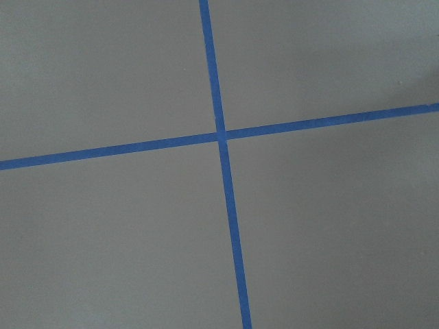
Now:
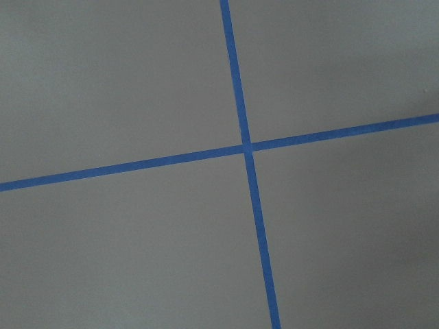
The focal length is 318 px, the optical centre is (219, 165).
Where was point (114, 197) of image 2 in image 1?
[77, 185]
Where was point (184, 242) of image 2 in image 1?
[153, 234]
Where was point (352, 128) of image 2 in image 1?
[328, 118]
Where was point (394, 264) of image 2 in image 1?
[367, 257]
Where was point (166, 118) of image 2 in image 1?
[136, 102]
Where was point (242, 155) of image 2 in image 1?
[216, 143]
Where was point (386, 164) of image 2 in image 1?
[361, 155]
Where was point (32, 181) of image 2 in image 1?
out of view
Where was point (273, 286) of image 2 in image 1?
[245, 281]
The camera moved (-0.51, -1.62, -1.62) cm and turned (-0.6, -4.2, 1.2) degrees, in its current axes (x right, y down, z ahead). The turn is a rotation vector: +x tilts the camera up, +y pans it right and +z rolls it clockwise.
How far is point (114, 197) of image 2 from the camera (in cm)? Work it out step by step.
Same point in image 1: (77, 185)
Lens distortion: small
Without the rotation = (77, 185) rotated by (0.6, 4.2, -1.2) degrees = (105, 184)
Disparity in y = 184 - 197 = -13 px
Pixels from centre = 184 - 165 = 19 px
Depth = (focal length · move down - pixels from centre · move ahead) / disparity = (318 · (-1.62) - 19 · (-1.62)) / (-13) = (-515.16 - (-30.78)) / (-13) = -484.38 / (-13) = 37.3 cm
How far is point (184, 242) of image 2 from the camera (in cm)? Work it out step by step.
Same point in image 1: (153, 234)
Lens distortion: small
Without the rotation = (153, 234) rotated by (0.6, 4.2, -1.2) degrees = (179, 231)
Disparity in y = 231 - 242 = -11 px
Pixels from centre = 231 - 165 = 66 px
Depth = (focal length · move down - pixels from centre · move ahead) / disparity = (318 · (-1.62) - 66 · (-1.62)) / (-11) = (-515.16 - (-106.92)) / (-11) = -408.24 / (-11) = 37.1 cm
